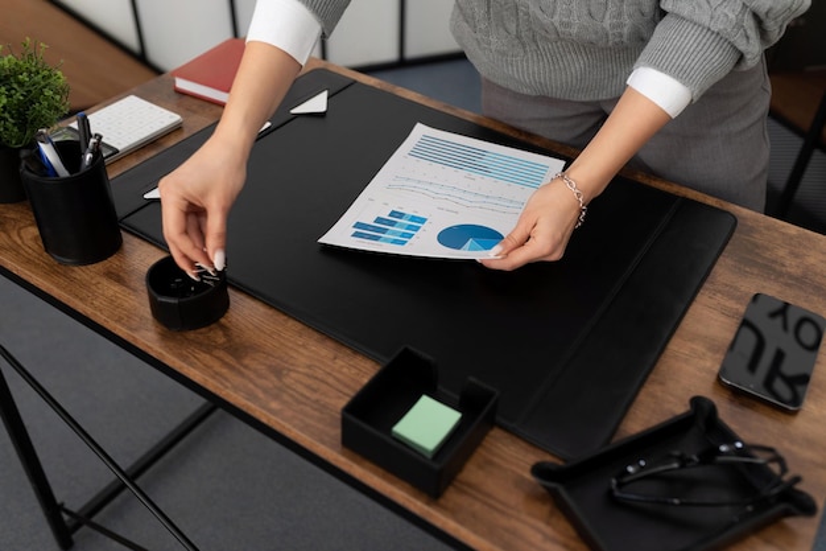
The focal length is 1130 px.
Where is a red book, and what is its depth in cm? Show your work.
Pixel: (211, 72)
Edge pixels: (182, 93), (243, 46)
Apparent size = √((243 - 182)² + (93 - 46)²) = 77 px
Real size ≈ 10.2 cm
Distance = focal length × real size / apparent size = 1130 × 10.2 / 77 = 149.7 cm
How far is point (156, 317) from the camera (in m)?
1.138
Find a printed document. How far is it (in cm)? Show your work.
Pixel: (444, 197)
Edge pixels: (319, 239), (562, 163)
Apparent size = √((562 - 319)² + (239 - 163)²) = 255 px
Real size ≈ 29.1 cm
Distance = focal length × real size / apparent size = 1130 × 29.1 / 255 = 129.0 cm
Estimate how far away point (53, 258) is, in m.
1.207
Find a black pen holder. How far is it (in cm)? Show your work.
Pixel: (74, 209)
Edge pixels: (56, 143), (94, 262)
Apparent size = √((94 - 56)² + (262 - 143)²) = 125 px
Real size ≈ 12.9 cm
Distance = focal length × real size / apparent size = 1130 × 12.9 / 125 = 116.6 cm
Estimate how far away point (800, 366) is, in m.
1.107
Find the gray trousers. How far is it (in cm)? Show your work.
Pixel: (680, 146)
Edge pixels: (482, 106), (767, 148)
Apparent size = √((767 - 482)² + (148 - 106)²) = 288 px
Real size ≈ 37.5 cm
Distance = focal length × real size / apparent size = 1130 × 37.5 / 288 = 147.1 cm
